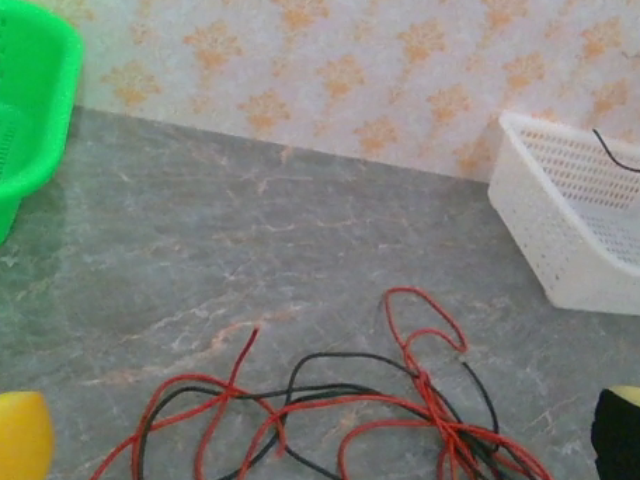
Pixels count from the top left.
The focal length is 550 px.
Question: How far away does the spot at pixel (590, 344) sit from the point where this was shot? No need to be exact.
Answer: 585 millimetres

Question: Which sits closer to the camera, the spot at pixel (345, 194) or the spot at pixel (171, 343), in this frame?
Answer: the spot at pixel (171, 343)

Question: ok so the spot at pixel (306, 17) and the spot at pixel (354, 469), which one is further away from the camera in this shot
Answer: the spot at pixel (306, 17)

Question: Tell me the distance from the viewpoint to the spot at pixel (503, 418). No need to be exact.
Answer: 471 millimetres

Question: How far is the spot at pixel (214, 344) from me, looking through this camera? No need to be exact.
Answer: 418 millimetres

